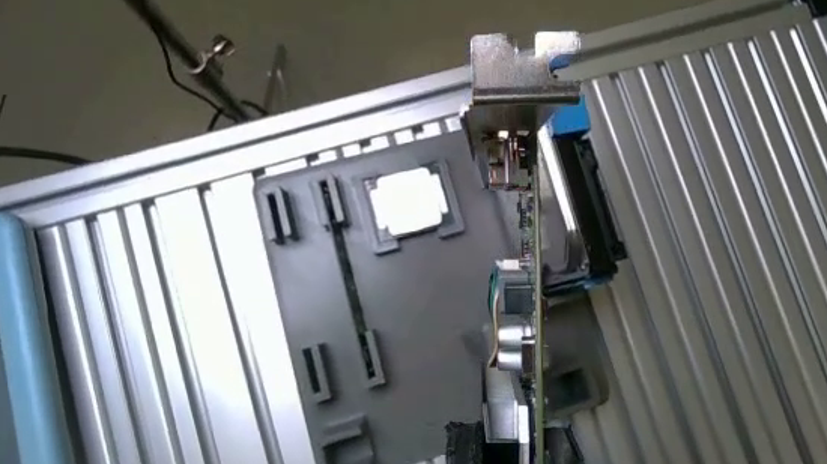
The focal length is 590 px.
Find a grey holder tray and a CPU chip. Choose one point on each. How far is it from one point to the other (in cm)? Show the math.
Grey holder tray: at (421, 349), depth ≈ 41.2 cm
CPU chip: at (409, 201), depth ≈ 41.3 cm
Offset across the image ≈ 10.3 cm
Depth offset = 41.3 - 41.2 = 0.1 cm
Straight-line distance = sqrt(offset across the image^2 + depth offset^2) = sqrt(10.3^2 + 0.1^2) = 10.3 cm
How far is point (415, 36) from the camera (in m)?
1.39
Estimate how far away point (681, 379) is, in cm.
43.0
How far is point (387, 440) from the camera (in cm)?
40.1
